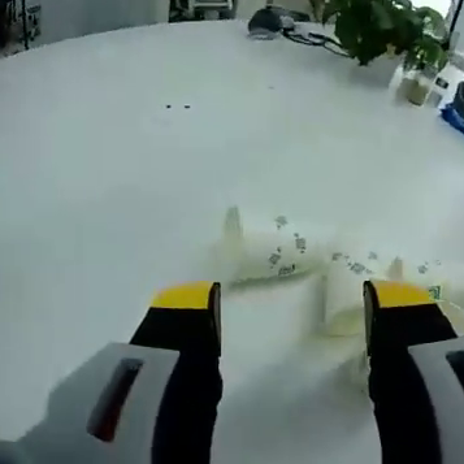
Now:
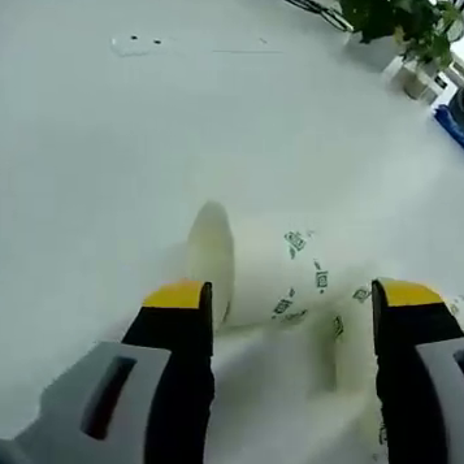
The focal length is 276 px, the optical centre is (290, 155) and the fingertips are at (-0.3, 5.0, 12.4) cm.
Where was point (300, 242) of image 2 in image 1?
[284, 221]
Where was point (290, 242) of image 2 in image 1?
[277, 221]
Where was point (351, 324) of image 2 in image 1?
[338, 283]
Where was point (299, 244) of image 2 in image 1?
[283, 222]
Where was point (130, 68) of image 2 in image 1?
[160, 127]
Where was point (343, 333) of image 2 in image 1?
[331, 289]
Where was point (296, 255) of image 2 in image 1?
[282, 228]
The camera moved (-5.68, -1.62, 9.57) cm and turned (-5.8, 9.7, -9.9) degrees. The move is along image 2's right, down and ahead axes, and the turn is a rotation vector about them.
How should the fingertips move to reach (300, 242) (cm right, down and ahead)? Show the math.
In image 1: (284, 221)
Lens distortion: small
Corrected for the turn = (284, 221) rotated by (5.8, -9.7, 9.9) degrees = (228, 187)
Disparity in x = 228 - 300 = -72 px
Pixels from centre = 228 - 290 = -62 px
Depth = (focal length * move right - pixels from centre * move ahead) / disparity = (276 * (-5.68) - (-62) * 9.57) / (-72) = (-1567.68 - (-593.34)) / (-72) = -974.34 / (-72) = 13.5 cm
Right of the camera ~ 0.5 cm
Down from the camera ~ 4.5 cm
Offset = (right, down, depth) - fingertips = (0.5, 4.5, 13.5) - (-0.3, 5.0, 12.4) = (0.8, -0.5, 1.1) cm
If I closed now, would that point be between the fingertips? maybe
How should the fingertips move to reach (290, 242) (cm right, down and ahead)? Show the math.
In image 1: (277, 221)
Lens distortion: small
Corrected for the turn = (277, 221) rotated by (5.8, -9.7, 9.9) degrees = (221, 186)
Disparity in x = 221 - 290 = -69 px
Pixels from centre = 221 - 290 = -69 px
Depth = (focal length * move right - pixels from centre * move ahead) / disparity = (276 * (-5.68) - (-69) * 9.57) / (-69) = (-1567.68 - (-660.33)) / (-69) = -907.35 / (-69) = 13.2 cm
Right of the camera = (x - centre x) * depth / focal length = (290 - 290) * 13.2 / 276 = 0.0 cm
Down from the camera = (y - centre y) * depth / focal length = (242 - 155) * 13.2 / 276 = 4.2 cm
Offset = (right, down, depth) - fingertips = (0.0, 4.2, 13.2) - (-0.3, 5.0, 12.4) = (0.3, -0.8, 0.8) cm
If I closed now, would that point be between the fingertips? maybe
